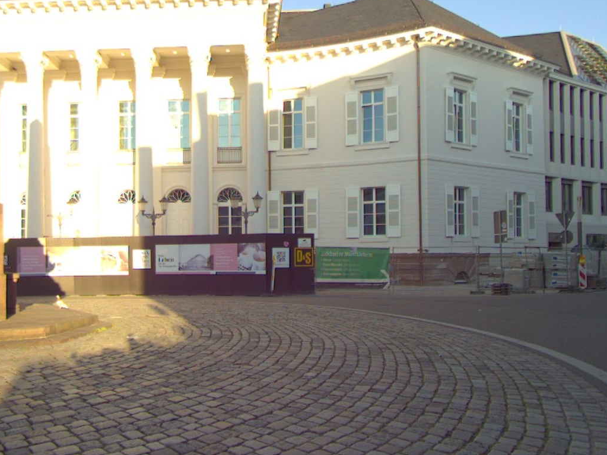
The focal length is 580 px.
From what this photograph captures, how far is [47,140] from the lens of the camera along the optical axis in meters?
32.8

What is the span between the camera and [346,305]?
50.3ft

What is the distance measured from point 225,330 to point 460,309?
304 inches

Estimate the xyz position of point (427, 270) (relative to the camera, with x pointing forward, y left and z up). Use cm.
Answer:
(3256, -642, -223)

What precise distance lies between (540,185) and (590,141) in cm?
863

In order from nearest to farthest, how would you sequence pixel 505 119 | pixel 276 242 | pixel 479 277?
pixel 276 242 < pixel 479 277 < pixel 505 119

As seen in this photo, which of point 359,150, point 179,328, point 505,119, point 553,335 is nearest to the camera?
point 179,328

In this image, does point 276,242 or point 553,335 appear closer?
point 553,335

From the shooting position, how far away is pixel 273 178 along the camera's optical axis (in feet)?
114

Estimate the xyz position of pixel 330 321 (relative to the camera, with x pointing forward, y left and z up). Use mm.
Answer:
(11320, -471, -1725)

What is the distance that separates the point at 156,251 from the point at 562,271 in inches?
778

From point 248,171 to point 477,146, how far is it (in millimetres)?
13930

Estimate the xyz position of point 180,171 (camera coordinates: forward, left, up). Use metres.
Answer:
(33.64, 7.24, 3.15)

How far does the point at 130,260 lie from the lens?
989 inches

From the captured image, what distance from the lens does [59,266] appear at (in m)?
24.8

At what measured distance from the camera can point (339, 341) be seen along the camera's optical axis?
897cm

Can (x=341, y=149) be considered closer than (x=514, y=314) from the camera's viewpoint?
No

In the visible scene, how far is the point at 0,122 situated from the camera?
32518 millimetres

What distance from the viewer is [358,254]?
26233 millimetres

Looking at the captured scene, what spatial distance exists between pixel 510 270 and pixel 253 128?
14182 millimetres

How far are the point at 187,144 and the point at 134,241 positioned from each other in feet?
33.8

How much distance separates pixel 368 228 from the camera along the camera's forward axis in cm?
3386
